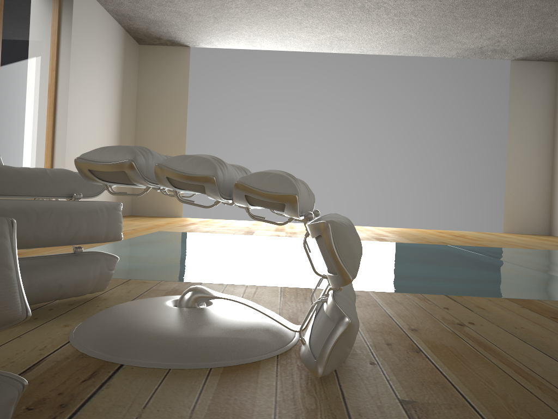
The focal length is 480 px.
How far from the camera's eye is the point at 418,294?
71.4 inches

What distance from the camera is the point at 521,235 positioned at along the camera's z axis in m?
6.30

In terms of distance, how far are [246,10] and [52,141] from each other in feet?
8.29

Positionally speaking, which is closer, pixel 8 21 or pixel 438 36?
pixel 8 21

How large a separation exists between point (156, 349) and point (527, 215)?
6958mm

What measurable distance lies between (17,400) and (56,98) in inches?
192

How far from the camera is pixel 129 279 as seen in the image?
73.2 inches

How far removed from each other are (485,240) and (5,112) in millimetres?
4679

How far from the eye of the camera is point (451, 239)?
4.94 meters

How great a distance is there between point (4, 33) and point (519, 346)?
4.32m

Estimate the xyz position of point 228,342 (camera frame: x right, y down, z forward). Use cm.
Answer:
(-10, 31, 101)

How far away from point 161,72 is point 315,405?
22.0ft

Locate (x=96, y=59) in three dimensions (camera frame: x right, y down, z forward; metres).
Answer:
(-2.06, -1.54, 5.47)

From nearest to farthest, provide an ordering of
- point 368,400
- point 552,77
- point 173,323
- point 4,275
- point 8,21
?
point 4,275 < point 368,400 < point 173,323 < point 8,21 < point 552,77

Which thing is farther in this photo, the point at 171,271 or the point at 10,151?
the point at 10,151

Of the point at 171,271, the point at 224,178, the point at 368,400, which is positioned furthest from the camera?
the point at 171,271

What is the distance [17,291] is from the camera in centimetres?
52

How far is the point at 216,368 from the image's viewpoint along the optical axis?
3.09ft

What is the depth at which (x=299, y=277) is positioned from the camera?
209cm

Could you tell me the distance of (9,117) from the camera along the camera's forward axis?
13.4 feet

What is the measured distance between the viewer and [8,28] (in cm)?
403

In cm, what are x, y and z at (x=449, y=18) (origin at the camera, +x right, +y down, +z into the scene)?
(192, -198, 543)

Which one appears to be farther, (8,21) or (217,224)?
(217,224)
